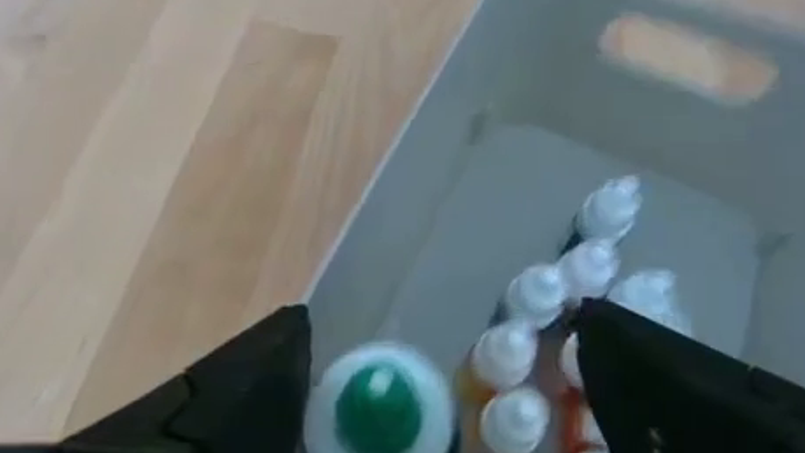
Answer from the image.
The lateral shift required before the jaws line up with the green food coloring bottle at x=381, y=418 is 1.1 centimetres left.
